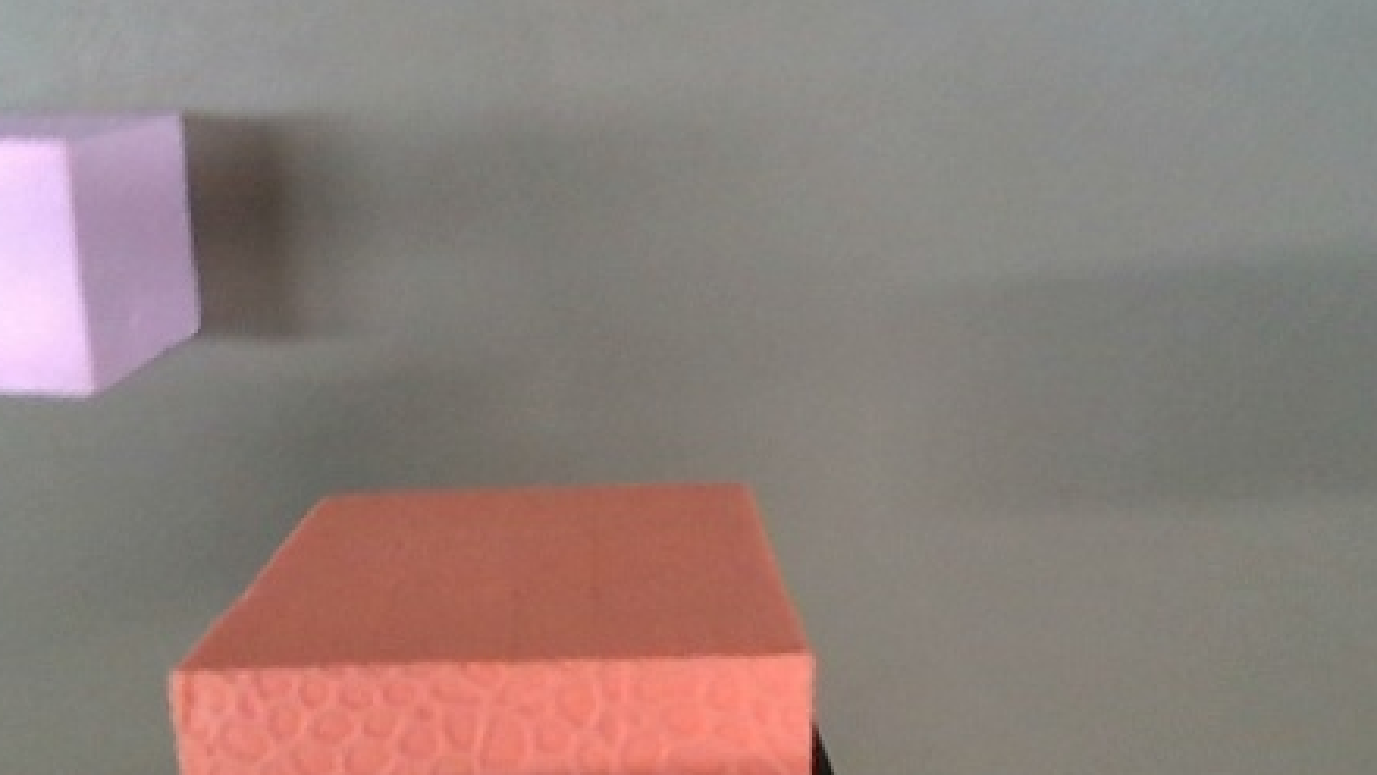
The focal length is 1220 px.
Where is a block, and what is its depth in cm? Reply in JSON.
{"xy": [497, 729], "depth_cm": 11.8}
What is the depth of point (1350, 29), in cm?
29.3
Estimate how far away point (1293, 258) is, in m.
0.307
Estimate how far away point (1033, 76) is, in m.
0.306
